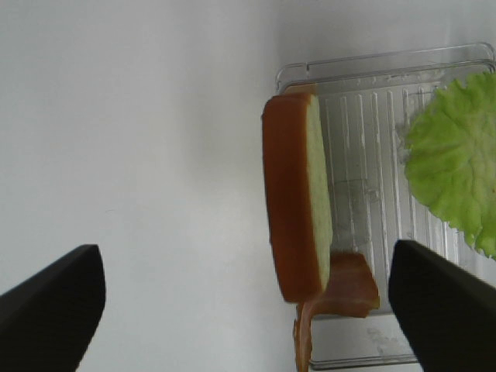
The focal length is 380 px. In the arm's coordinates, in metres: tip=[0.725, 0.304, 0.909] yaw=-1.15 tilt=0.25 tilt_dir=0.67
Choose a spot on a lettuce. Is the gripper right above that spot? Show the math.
Lettuce: at (450, 170)
Spot straight below the gripper: (255, 182)
Error right in the image ≈ 0.134 m
Error up in the image ≈ 0.016 m
Image right, in the arm's axes = (cos(yaw), sin(yaw)) = (cos(-1.15), sin(-1.15)) = (0.408, -0.913)
Image up, in the arm's axes = (-sin(yaw), cos(yaw)) = (0.913, 0.408)
Move = error right × image right + error up × image up = 0.134 × (0.408, -0.913) + 0.016 × (0.913, 0.408) = (0.069, -0.116) m
Target = tip + move = (0.725, 0.304) + (0.069, -0.116) = (0.794, 0.188) m
Length of the move = √(0.069² + (-0.116)²) = 0.135 m
Lined up (within 0.02 m)? 0.135 ≥ 0.02, so no
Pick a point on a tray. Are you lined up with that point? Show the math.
Tray: at (370, 94)
Spot straight below the gripper: (255, 182)
Error right in the image ≈ 0.084 m
Error up in the image ≈ 0.068 m
Image right, in the arm's axes = (cos(yaw), sin(yaw)) = (cos(-1.15), sin(-1.15)) = (0.408, -0.913)
Image up, in the arm's axes = (-sin(yaw), cos(yaw)) = (0.913, 0.408)
Move = error right × image right + error up × image up = 0.084 × (0.408, -0.913) + 0.068 × (0.913, 0.408) = (0.096, -0.049) m
Target = tip + move = (0.725, 0.304) + (0.096, -0.049) = (0.821, 0.255) m
Length of the move = √(0.096² + (-0.049)²) = 0.108 m
Lined up (within 0.02 m)? 0.108 ≥ 0.02, so no
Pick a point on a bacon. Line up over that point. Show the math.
Bacon: at (350, 294)
Spot straight below the gripper: (255, 182)
Error right in the image ≈ 0.074 m
Error up in the image ≈ -0.084 m
Image right, in the arm's axes = (cos(yaw), sin(yaw)) = (cos(-1.15), sin(-1.15)) = (0.408, -0.913)
Image up, in the arm's axes = (-sin(yaw), cos(yaw)) = (0.913, 0.408)
Move = error right × image right + error up × image up = 0.074 × (0.408, -0.913) + (-0.084) × (0.913, 0.408) = (-0.047, -0.102) m
Target = tip + move = (0.725, 0.304) + (-0.047, -0.102) = (0.678, 0.202) m
Length of the move = √((-0.047)² + (-0.102)²) = 0.112 m
Lined up before the move (within 0.02 m)? 0.112 ≥ 0.02, so no
